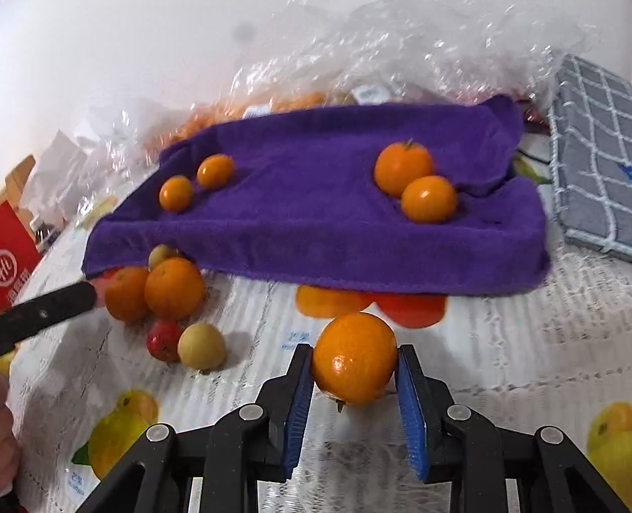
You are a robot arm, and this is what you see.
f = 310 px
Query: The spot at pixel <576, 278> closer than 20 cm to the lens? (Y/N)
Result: Y
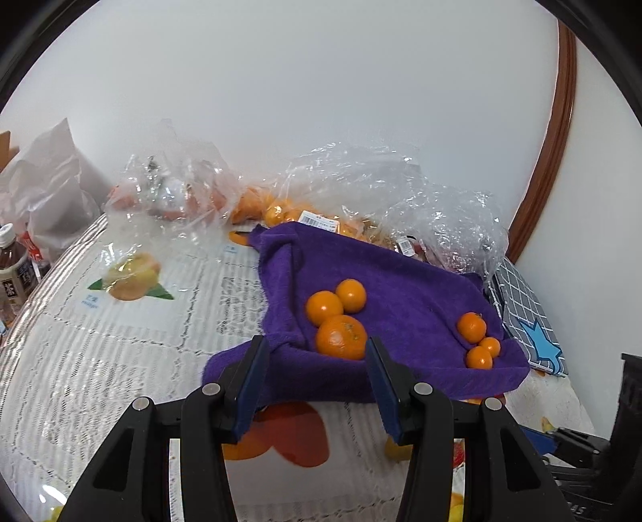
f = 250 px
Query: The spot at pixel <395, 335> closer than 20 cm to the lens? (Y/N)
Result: N
